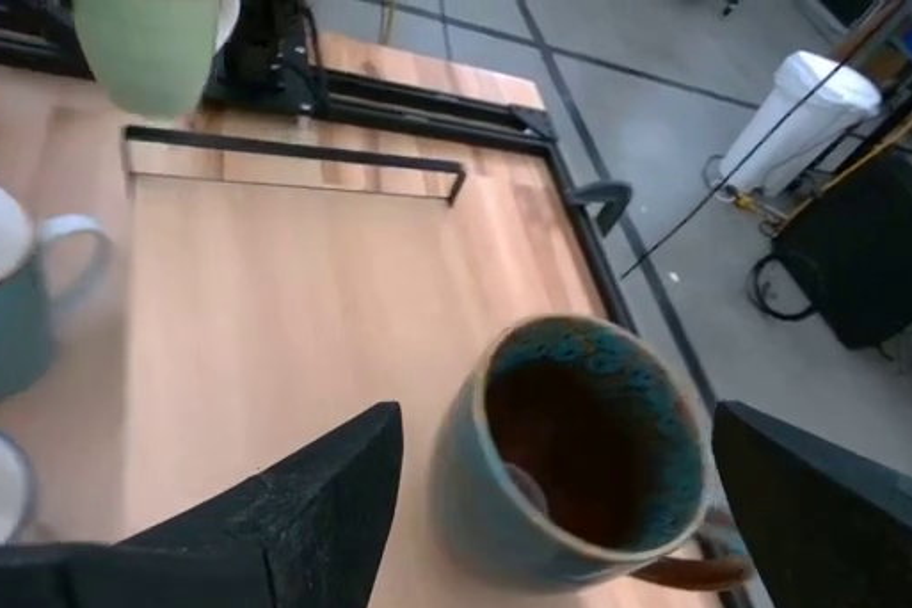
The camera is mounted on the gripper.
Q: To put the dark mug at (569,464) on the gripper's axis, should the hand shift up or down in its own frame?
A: down
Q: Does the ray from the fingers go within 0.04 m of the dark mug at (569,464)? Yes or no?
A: no
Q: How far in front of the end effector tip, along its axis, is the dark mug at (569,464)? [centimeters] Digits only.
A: 14.8
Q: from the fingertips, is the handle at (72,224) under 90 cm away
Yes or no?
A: yes
